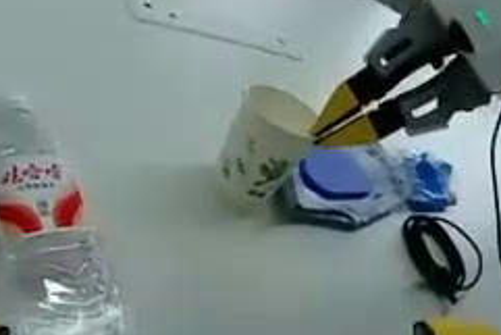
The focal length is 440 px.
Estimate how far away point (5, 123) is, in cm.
24.1
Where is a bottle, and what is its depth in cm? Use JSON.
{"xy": [67, 313], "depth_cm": 19.0}
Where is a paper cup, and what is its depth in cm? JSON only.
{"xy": [267, 142], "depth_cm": 31.2}
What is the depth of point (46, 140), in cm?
24.8
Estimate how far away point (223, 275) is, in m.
0.297
